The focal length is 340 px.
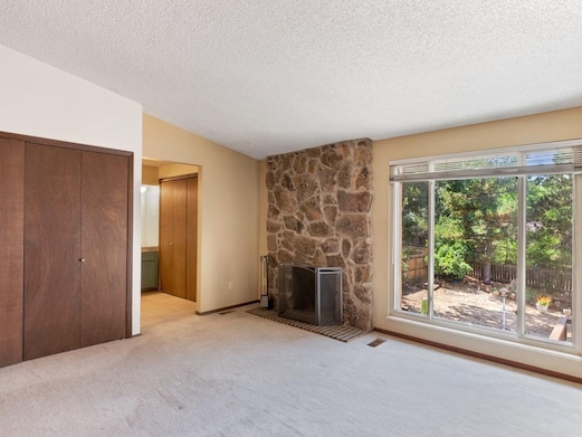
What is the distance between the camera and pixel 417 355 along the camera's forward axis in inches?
133

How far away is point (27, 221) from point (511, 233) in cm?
468

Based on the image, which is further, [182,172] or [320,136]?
[182,172]

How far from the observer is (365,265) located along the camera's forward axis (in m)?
4.24

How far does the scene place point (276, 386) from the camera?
9.25ft

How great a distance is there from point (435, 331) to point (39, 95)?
4691 millimetres

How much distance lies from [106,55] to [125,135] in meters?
1.12

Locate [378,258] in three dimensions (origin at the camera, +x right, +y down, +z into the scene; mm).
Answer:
(1093, 502, 4215)

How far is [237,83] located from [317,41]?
3.52ft

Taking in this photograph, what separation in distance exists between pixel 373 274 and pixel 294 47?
2776mm

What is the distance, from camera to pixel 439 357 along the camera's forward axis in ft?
10.9

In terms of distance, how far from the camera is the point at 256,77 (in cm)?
311

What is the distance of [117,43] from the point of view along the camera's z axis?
2918 millimetres

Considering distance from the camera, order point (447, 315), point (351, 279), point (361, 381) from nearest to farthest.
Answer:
point (361, 381)
point (447, 315)
point (351, 279)

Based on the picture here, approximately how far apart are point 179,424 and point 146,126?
11.4ft

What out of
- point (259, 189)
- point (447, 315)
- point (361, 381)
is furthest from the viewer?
point (259, 189)

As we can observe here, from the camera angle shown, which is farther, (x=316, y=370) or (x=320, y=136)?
(x=320, y=136)

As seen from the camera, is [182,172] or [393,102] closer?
[393,102]

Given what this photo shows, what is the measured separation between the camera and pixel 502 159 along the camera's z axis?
3278 mm

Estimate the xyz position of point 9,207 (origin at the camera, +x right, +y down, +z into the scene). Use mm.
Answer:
(-2597, -101, 3384)

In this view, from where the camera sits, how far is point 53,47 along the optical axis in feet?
10.5

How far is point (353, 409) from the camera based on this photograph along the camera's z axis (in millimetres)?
2432

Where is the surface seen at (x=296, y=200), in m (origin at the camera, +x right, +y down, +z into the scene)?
(0.10, -0.26, 5.13)
